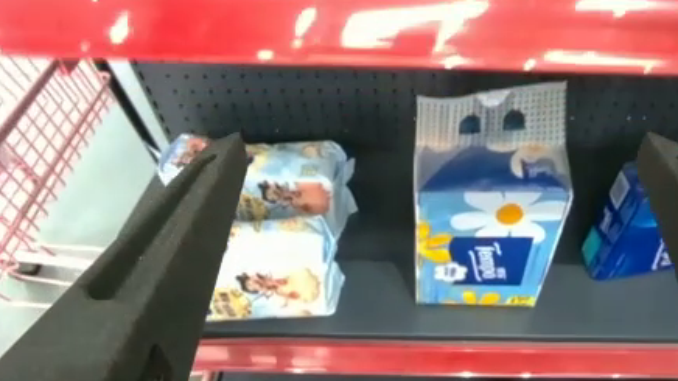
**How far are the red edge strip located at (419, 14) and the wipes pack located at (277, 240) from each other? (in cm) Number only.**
34.2

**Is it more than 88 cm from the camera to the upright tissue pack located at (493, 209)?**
No

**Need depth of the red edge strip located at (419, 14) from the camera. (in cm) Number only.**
22.7

